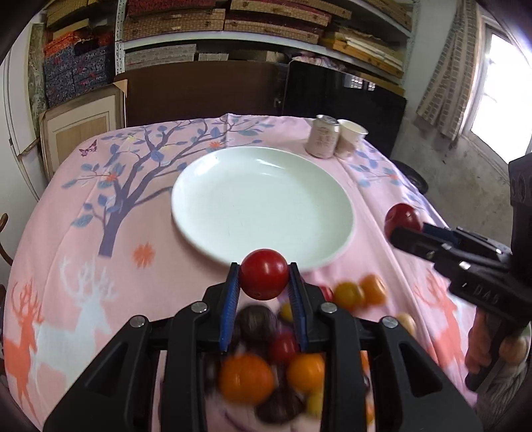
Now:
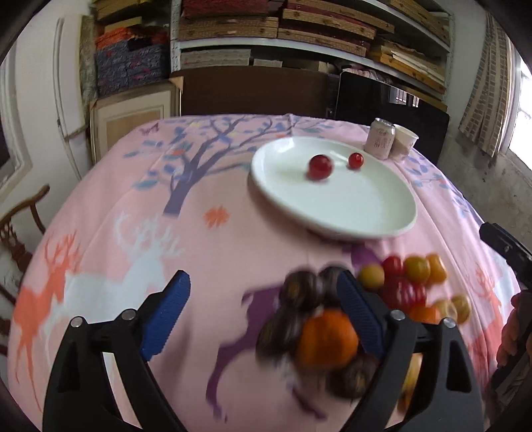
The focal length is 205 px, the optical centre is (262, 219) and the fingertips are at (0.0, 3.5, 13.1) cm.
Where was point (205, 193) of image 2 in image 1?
[134, 228]
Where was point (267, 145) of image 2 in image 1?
[192, 165]
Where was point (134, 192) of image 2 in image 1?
[74, 230]
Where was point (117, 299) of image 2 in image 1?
[75, 345]
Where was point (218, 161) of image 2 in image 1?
[148, 186]
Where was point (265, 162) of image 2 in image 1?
[185, 190]
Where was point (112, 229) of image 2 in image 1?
[59, 275]
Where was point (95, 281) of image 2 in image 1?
[55, 330]
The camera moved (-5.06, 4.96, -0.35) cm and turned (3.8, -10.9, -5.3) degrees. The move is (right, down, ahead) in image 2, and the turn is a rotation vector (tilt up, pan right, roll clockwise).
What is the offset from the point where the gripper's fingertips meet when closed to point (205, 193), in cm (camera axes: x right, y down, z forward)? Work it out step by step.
Match in image 1: (134, 228)
Lens distortion: large, but it has little effect on this depth
With the camera's turn undone = (134, 228) rotated by (-3.8, 10.9, 5.3) degrees = (182, 231)
Shift in y = 231 - 193 = 38 px
Pixels from centre = 231 - 219 = 12 px
Depth = (focal length * move down - pixels from centre * move ahead) / shift = (205 * 4.96 - 12 * (-0.35)) / 38 = (1016.8 - (-4.2)) / 38 = 1021 / 38 = 26.9 cm
Right of the camera: about -7.7 cm
Down from the camera: about -3.4 cm
Offset = (right, down, depth) - fingertips = (-7.7, -3.4, 26.9) - (0.0, 3.5, 13.1) = (-7.7, -6.9, 13.8) cm
Between the fingers? no
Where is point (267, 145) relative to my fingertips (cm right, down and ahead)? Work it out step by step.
Match in image 1: (192, 165)
Lens distortion: small
With the camera's turn undone = (192, 165) rotated by (-3.8, 10.9, 5.3) degrees = (238, 177)
Shift in y = 177 - 145 = 32 px
Pixels from centre = 177 - 219 = -42 px
Depth = (focal length * move down - pixels from centre * move ahead) / shift = (205 * 4.96 - (-42) * (-0.35)) / 32 = (1016.8 - 14.7) / 32 = 1002.1 / 32 = 31.3 cm
Right of the camera: about 0.7 cm
Down from the camera: about -11.7 cm
Offset = (right, down, depth) - fingertips = (0.7, -11.7, 31.3) - (0.0, 3.5, 13.1) = (0.7, -15.2, 18.2) cm
Between the fingers? no
